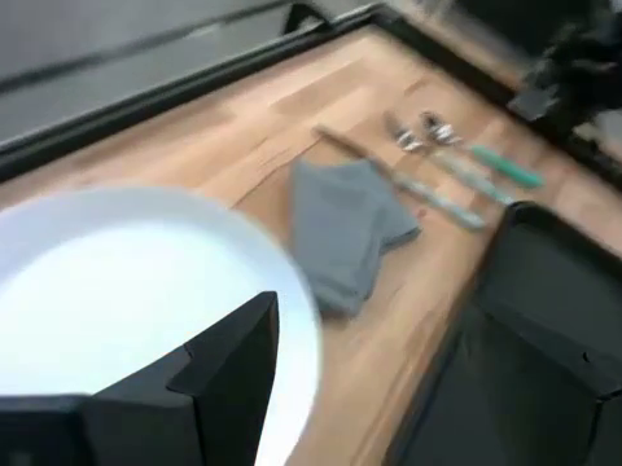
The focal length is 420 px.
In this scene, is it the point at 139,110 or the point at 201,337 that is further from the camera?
the point at 139,110

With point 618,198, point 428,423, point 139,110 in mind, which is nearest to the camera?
point 428,423

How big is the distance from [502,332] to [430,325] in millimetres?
310

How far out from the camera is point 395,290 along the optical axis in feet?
1.28

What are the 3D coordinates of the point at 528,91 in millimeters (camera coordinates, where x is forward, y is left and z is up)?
(687, -366, 240)

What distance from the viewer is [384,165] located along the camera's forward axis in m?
0.50

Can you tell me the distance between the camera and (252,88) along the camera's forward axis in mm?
513

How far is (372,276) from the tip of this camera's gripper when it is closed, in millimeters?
254

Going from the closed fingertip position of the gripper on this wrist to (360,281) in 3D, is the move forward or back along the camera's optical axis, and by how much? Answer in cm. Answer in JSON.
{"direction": "forward", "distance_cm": 24.6}

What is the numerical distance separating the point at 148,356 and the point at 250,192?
180 millimetres

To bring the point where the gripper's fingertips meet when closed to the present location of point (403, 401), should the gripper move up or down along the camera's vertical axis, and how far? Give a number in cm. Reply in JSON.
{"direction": "down", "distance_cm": 11.4}

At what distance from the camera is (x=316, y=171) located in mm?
404

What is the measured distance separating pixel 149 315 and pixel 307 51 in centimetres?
43.9

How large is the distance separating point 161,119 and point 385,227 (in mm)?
257

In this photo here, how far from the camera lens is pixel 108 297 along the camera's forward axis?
321 mm

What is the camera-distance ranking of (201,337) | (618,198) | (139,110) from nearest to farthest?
1. (201,337)
2. (139,110)
3. (618,198)

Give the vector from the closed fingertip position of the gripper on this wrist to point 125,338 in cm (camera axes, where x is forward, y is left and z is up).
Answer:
(19.8, 14.9, -5.6)

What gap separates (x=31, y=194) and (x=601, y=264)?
60.1cm

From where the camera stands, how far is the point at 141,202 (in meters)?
0.38

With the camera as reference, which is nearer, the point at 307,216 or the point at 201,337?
the point at 201,337

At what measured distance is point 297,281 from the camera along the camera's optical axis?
0.35m

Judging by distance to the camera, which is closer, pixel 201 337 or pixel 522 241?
pixel 201 337

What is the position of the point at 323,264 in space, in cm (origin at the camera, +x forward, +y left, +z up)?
(36.1, -1.1, -2.7)

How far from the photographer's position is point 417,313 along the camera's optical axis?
0.38 metres

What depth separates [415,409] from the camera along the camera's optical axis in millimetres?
317

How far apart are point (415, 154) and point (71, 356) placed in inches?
16.47

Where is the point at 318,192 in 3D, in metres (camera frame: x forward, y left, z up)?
(0.392, -0.007, 0.038)
